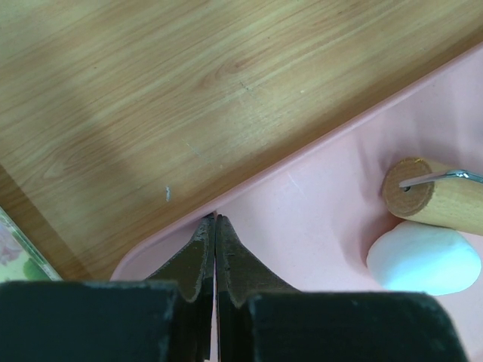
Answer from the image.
**If the dough were shoved to the left across the picture, would it head toward the edge or the middle?
(a) the edge
(b) the middle**
(b)

**Which edge of the image, right or left, is the wooden roller closer to than the gripper is?
(a) left
(b) right**
(b)

**To slide the wooden roller toward the centre of the photo, which side of it should I push, right or left?
(a) right
(b) left**
(a)

